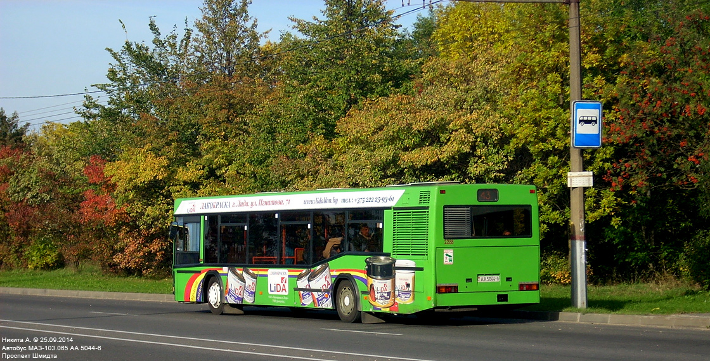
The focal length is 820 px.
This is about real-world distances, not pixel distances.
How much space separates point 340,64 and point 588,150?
494 inches

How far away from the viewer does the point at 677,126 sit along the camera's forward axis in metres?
21.5

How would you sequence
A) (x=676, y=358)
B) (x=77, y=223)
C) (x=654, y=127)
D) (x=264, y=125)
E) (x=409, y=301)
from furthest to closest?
(x=77, y=223), (x=264, y=125), (x=654, y=127), (x=409, y=301), (x=676, y=358)

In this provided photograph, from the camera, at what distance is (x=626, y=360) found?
1064cm

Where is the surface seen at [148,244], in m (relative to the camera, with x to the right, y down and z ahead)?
(-9.29, 2.87, 36.94)

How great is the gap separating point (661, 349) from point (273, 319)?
9554 millimetres

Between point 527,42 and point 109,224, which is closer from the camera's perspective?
point 527,42

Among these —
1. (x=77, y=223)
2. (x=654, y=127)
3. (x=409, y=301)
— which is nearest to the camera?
(x=409, y=301)

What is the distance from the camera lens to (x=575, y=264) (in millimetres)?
17812

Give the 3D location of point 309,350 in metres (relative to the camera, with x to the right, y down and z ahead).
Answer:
(-0.66, 2.48, 12.00)

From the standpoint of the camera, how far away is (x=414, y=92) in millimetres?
31203

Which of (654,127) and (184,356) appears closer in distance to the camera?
(184,356)

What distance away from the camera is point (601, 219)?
27.0 metres

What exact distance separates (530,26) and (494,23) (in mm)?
8389

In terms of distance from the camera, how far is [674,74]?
21.6m

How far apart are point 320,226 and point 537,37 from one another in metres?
11.2

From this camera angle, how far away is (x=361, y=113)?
91.7 ft

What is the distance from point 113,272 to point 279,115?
1370cm

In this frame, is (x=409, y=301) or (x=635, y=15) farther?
(x=635, y=15)

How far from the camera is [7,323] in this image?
17.5 meters

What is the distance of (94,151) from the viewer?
148 ft

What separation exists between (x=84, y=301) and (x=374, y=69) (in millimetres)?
14468

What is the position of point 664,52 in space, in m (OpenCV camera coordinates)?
(8.23, -3.39, 21.88)
